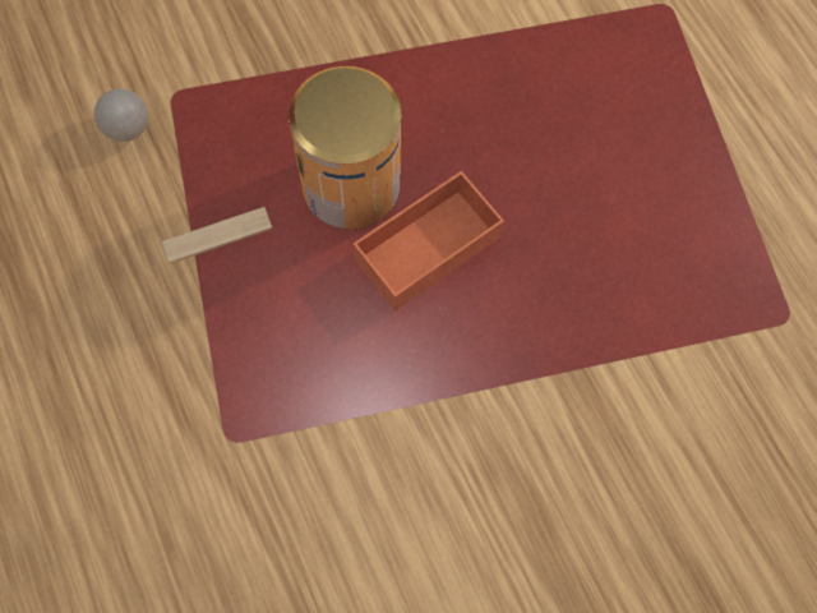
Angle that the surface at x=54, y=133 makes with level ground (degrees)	0
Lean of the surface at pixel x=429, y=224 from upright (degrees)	90
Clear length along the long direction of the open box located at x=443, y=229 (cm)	9
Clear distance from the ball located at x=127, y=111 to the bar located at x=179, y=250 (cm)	9
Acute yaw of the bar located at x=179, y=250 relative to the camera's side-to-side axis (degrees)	21
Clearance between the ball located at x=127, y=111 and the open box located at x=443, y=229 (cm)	19
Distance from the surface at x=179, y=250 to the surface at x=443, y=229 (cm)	20
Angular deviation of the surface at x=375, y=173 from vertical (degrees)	0
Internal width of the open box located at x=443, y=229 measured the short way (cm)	5
